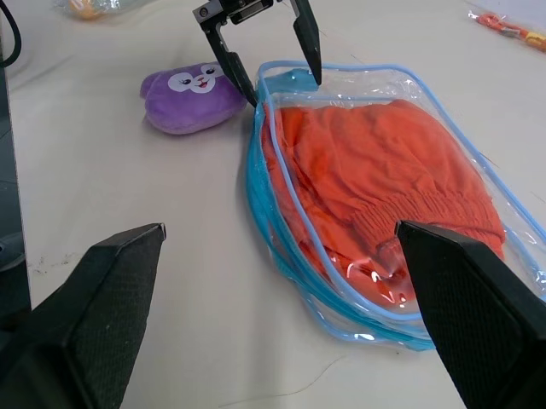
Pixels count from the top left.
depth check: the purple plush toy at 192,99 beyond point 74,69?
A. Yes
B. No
B
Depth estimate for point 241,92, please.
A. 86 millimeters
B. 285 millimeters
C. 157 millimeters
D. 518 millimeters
B
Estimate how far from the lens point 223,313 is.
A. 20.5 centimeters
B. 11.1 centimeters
A
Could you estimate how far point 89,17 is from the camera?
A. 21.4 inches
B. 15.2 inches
B
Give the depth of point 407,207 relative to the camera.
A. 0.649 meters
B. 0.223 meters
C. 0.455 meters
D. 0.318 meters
B
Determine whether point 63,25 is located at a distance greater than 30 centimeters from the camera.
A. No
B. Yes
B
